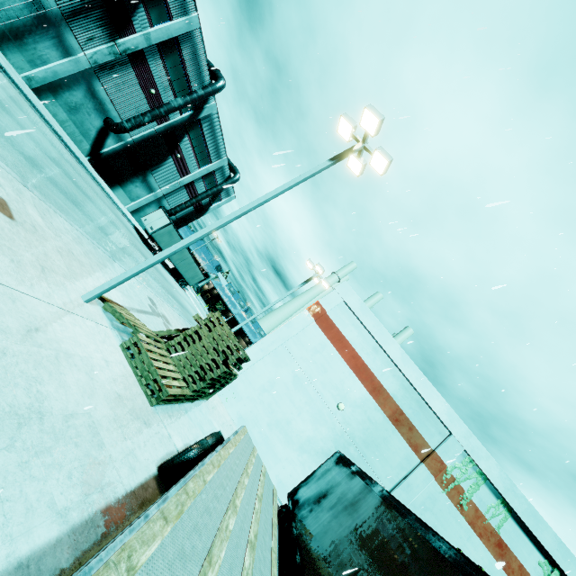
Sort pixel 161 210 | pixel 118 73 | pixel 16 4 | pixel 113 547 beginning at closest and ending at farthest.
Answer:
pixel 113 547 → pixel 16 4 → pixel 118 73 → pixel 161 210

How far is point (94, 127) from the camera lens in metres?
27.2

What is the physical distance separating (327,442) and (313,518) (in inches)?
325

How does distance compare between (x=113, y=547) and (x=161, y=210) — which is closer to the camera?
(x=113, y=547)

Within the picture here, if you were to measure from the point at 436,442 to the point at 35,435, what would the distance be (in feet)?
62.7

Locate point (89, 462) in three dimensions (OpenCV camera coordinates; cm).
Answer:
(-294, 258, 427)

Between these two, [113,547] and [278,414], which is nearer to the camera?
[113,547]

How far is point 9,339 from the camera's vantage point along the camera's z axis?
169 inches

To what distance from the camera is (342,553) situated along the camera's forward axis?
6367 mm

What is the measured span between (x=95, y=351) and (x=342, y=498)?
801cm

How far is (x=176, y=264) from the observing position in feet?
130

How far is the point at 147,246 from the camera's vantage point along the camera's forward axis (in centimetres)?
3531

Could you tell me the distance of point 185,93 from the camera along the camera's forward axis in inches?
1179

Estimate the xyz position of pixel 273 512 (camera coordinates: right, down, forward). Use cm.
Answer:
(-34, 515, 661)

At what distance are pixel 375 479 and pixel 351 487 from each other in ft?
29.5

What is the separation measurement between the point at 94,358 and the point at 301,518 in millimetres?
8110

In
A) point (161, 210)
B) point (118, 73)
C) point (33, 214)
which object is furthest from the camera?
point (161, 210)

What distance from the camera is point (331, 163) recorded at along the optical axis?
943 centimetres

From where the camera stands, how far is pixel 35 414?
3893mm

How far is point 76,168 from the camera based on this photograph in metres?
21.2

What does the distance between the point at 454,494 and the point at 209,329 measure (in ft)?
54.2

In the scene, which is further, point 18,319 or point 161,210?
point 161,210

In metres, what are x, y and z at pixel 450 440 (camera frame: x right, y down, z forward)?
(9.42, 8.85, 16.70)
